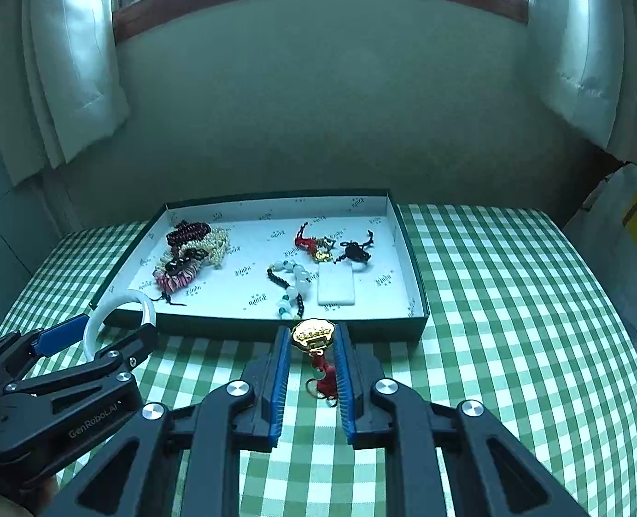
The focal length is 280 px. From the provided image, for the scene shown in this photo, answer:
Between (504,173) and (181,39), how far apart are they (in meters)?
0.69

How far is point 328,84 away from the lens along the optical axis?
420mm

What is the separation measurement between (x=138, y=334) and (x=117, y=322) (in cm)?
14.4

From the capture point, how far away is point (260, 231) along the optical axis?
1.186 feet

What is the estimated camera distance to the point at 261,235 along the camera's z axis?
353 millimetres

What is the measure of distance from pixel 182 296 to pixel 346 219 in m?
0.22

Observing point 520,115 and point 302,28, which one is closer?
point 302,28

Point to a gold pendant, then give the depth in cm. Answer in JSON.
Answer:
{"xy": [312, 335], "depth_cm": 12.7}

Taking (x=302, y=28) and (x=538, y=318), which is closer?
(x=538, y=318)

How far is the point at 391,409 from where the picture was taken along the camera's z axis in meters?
0.07

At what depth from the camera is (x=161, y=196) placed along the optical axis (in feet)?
1.88

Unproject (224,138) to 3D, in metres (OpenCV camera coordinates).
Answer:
(-0.178, -0.232, 0.489)

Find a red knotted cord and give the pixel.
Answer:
(325, 381)

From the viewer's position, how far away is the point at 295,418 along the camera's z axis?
0.18 metres

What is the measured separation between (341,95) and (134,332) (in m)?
0.47

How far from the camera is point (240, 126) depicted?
0.47 m

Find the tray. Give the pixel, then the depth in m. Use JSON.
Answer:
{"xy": [415, 318], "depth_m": 0.202}

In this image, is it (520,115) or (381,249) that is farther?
(520,115)

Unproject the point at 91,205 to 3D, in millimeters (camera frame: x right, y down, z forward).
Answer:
(-621, -150, 583)

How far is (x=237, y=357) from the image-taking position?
0.727ft
